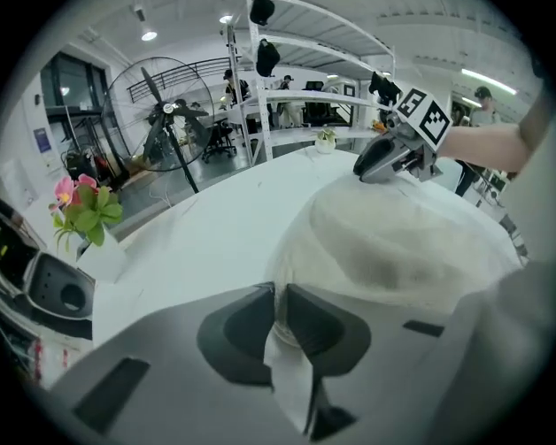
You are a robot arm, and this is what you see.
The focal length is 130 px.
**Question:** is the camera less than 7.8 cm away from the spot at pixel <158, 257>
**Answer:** no

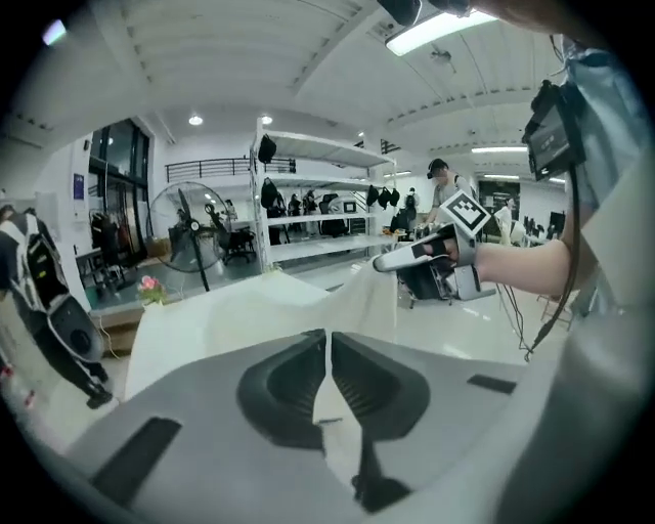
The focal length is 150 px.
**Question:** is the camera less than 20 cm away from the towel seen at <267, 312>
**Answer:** no

